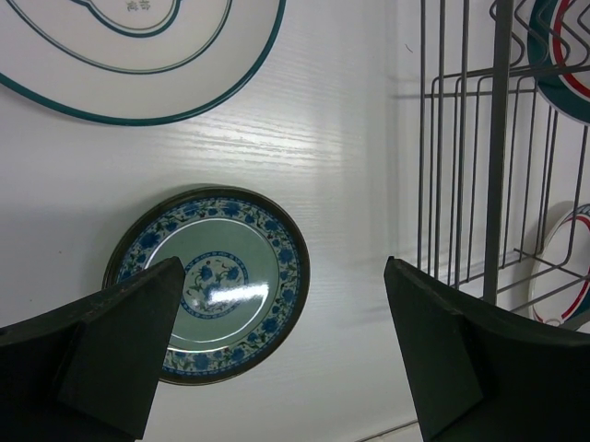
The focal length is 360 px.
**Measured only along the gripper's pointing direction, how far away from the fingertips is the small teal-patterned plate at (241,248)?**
8.1 cm.

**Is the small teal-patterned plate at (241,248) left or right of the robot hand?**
Left.

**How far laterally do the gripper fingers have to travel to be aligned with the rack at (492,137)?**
13.6 cm to the right.

